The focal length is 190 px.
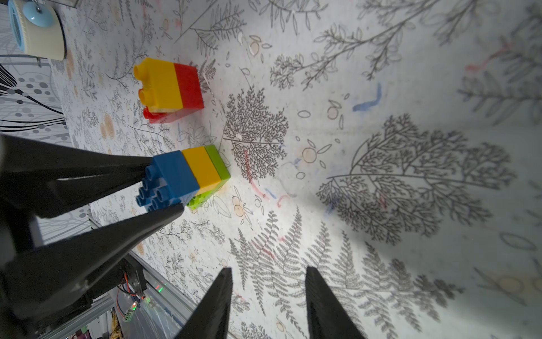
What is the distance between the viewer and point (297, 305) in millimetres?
146

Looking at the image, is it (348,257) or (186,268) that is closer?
(348,257)

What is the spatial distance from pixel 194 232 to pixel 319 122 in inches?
7.28

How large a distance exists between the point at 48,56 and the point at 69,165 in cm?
45.4

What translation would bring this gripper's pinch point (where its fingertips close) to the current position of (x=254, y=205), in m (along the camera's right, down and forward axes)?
(-0.012, -0.024, 0.056)

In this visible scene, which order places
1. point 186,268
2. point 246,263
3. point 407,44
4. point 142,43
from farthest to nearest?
point 186,268
point 142,43
point 246,263
point 407,44

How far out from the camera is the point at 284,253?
0.143 meters

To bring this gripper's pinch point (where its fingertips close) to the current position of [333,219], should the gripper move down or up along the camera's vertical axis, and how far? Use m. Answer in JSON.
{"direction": "up", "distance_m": 0.023}

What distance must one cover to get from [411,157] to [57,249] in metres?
0.160

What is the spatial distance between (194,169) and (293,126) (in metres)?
0.078

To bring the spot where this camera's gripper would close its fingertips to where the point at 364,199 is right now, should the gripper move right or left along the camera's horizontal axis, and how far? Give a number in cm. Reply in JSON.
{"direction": "right", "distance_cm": 5.1}

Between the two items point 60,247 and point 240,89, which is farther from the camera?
point 240,89

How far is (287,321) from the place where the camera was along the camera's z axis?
0.157m

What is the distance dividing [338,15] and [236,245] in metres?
0.171

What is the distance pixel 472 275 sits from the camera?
8.1 cm

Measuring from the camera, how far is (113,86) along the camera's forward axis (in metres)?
0.267

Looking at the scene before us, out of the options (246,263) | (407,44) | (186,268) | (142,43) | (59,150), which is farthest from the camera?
(186,268)

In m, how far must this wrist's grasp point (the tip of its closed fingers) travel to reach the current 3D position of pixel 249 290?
0.101

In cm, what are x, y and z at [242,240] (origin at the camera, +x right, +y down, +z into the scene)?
(-2.3, 5.9, 16.9)

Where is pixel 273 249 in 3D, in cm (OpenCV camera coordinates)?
(0.4, 5.8, 14.8)

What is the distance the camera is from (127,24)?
209mm

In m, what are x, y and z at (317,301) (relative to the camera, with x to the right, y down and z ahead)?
(0.019, 0.049, 0.075)

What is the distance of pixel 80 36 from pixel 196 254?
375 millimetres

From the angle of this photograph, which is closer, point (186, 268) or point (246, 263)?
point (246, 263)

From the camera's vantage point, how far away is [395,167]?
90 mm

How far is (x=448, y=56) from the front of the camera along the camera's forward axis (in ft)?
0.236

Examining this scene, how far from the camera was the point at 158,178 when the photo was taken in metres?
0.129
